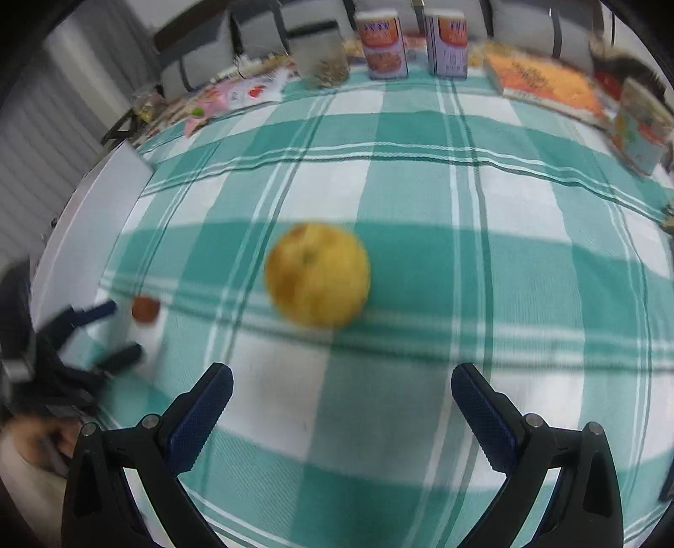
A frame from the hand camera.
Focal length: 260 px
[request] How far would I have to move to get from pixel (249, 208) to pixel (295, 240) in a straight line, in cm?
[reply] 12.8 centimeters
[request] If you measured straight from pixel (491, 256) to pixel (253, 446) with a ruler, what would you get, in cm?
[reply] 21.2 centimeters
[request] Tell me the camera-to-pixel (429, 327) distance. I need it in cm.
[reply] 15.5 centimeters
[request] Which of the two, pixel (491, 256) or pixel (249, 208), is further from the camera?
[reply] pixel (249, 208)
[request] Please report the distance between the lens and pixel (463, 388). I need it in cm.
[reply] 9.6 centimeters
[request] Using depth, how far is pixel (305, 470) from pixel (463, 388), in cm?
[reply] 11.2 centimeters
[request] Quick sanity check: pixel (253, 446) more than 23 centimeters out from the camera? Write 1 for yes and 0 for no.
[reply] 0
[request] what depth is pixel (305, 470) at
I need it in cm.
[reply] 13.5 centimeters
